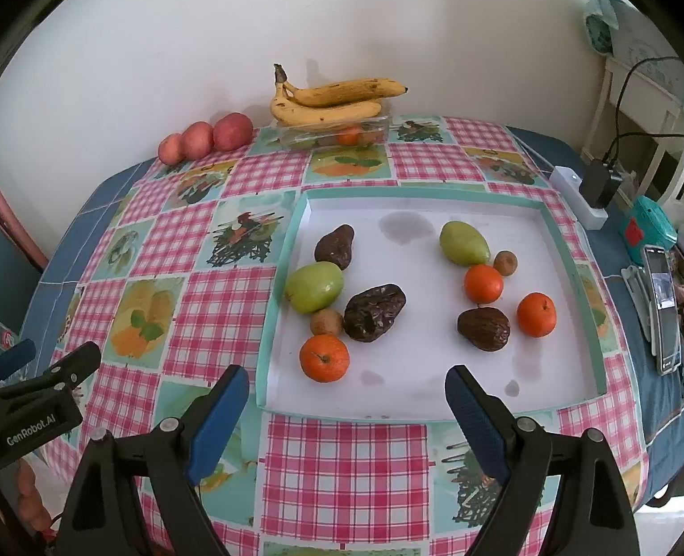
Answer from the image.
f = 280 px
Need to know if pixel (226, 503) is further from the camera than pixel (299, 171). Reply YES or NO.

NO

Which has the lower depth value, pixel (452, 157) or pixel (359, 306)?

pixel (359, 306)

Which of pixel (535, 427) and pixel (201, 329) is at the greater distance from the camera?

pixel (201, 329)

